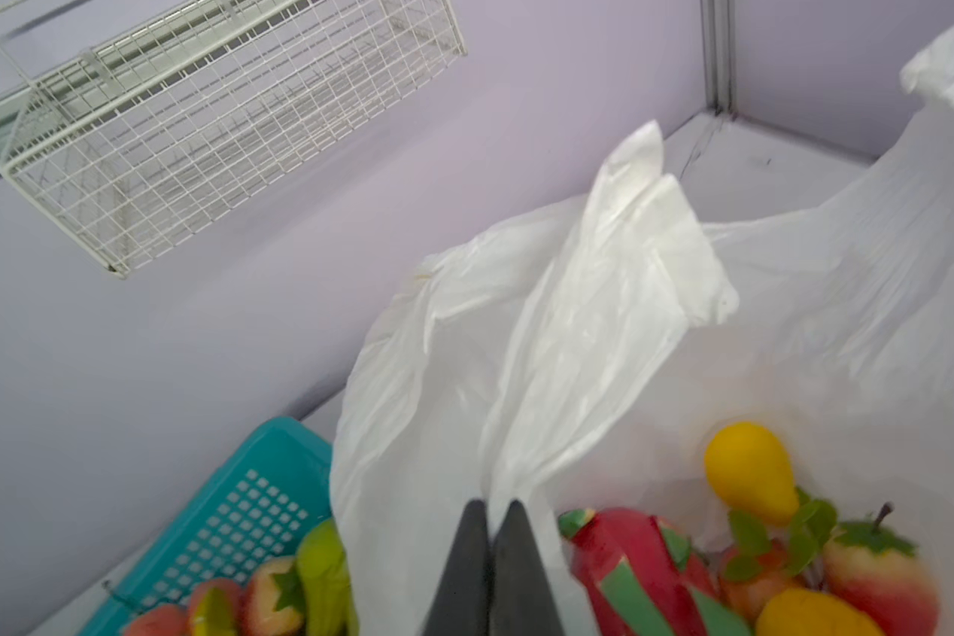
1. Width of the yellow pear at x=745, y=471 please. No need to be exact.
Approximately 6 cm
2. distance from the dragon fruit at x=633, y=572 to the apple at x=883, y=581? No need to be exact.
Approximately 14 cm
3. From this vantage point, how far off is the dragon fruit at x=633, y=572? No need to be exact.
Approximately 31 cm
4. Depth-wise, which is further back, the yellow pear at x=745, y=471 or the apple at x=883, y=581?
The yellow pear
